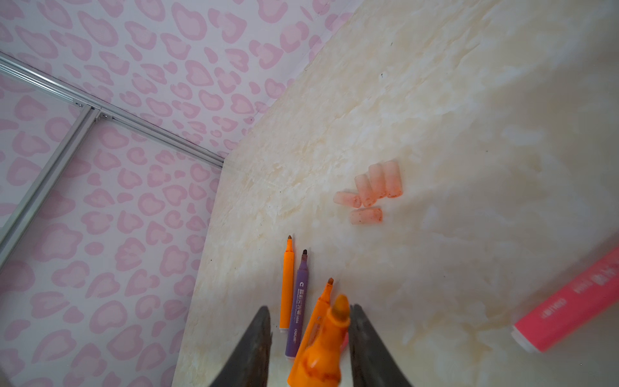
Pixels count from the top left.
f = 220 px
distance camera the spot at pixel (x=89, y=256)
In inches, please. 22.4 inches.
What's the depth to the spot at pixel (x=240, y=191)? In inches, please. It's roughly 23.2 inches from the lens.
am i right that the spot at pixel (x=331, y=226) is further from camera than the spot at pixel (x=269, y=168) no
Between the spot at pixel (x=325, y=17) and the spot at pixel (x=466, y=274), which is further from where the shot was taken? The spot at pixel (x=325, y=17), by depth.
Please determine how far apart the spot at pixel (x=89, y=256) and the spot at pixel (x=269, y=168) are. In inches, please. Looks like 21.0 inches.
What is the true 3D distance from the spot at pixel (x=466, y=274) to the spot at pixel (x=89, y=173)? In inches, please. Around 34.5 inches, point to point.
Find the distance between the spot at pixel (x=89, y=173) and the camera. In inches, please. 24.3 inches from the camera.
